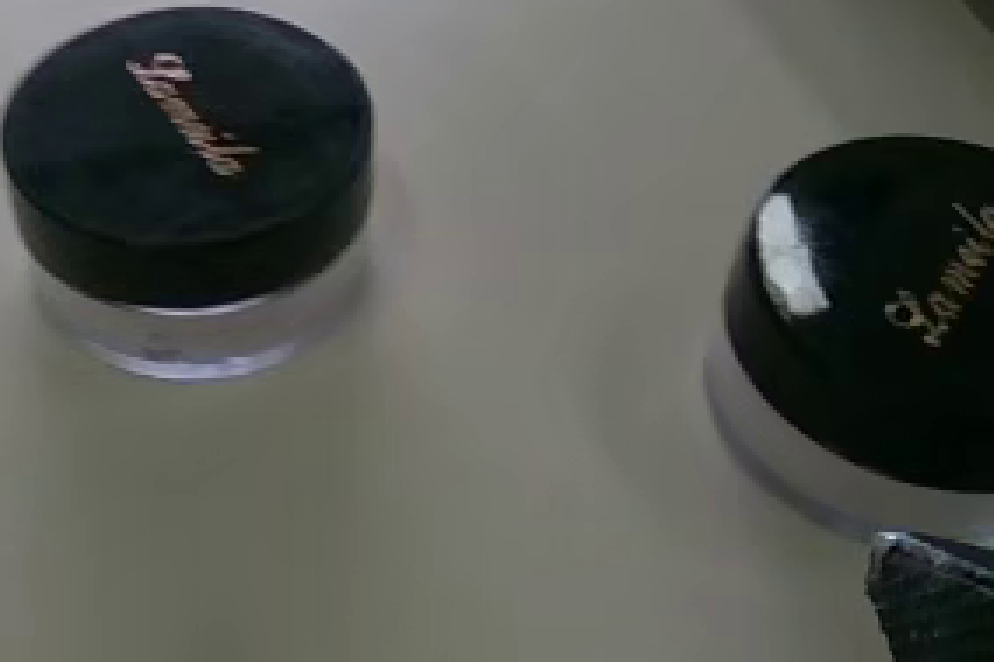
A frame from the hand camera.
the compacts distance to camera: 18.9 cm
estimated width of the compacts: 4.9 cm
